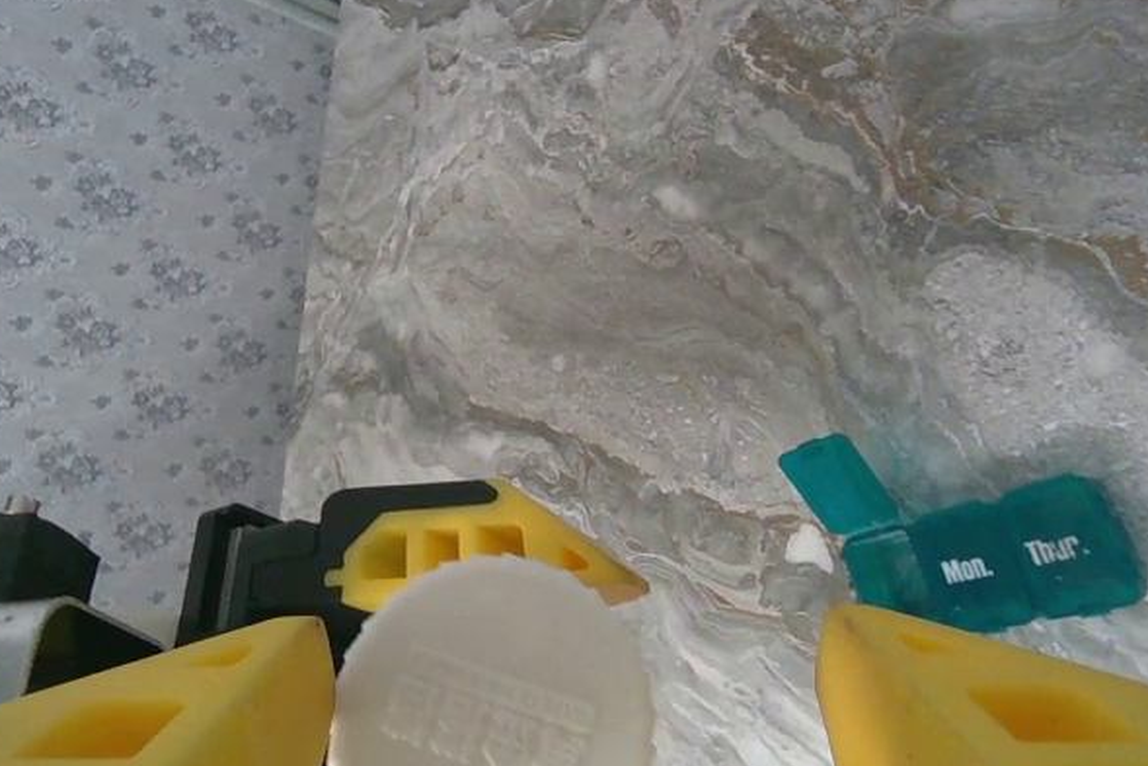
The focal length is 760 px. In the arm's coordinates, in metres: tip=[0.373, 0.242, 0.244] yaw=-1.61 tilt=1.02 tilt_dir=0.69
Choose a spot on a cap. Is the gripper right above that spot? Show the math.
Cap: at (492, 702)
Where the gripper would land: (593, 647)
Gap right in the image ≈ -0.009 m
Gap up in the image ≈ -0.006 m
Image right, in the arm's axes = (cos(yaw), sin(yaw)) = (cos(-1.61), sin(-1.61)) = (-0.039, -0.999)
Image up, in the arm's axes = (-sin(yaw), cos(yaw)) = (0.999, -0.039)
Move = gap right · image right + gap up · image up = -0.009 · (-0.039, -0.999) + (-0.006) · (0.999, -0.039) = (-0.006, 0.009) m
New position = tip + move = (0.373, 0.242) + (-0.006, 0.009) = (0.367, 0.251) m
Length of the move = √((-0.006)² + 0.009²) = 0.011 m
Lined up (within 0.02 m)? 0.011 < 0.02, so yes
